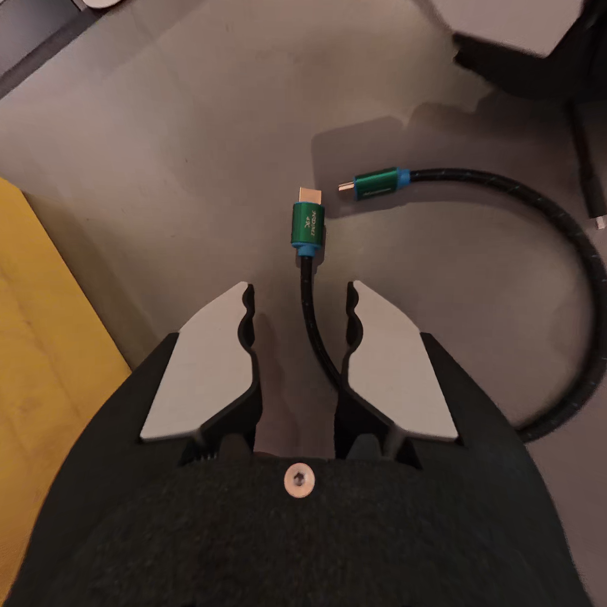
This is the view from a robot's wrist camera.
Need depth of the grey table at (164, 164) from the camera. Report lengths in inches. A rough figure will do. 8
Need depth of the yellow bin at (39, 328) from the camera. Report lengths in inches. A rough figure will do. 5
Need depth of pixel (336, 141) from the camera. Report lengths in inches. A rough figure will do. 7
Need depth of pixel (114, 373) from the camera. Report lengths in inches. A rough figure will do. 6
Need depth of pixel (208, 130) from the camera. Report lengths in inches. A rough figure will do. 8
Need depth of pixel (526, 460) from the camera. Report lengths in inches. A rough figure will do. 2
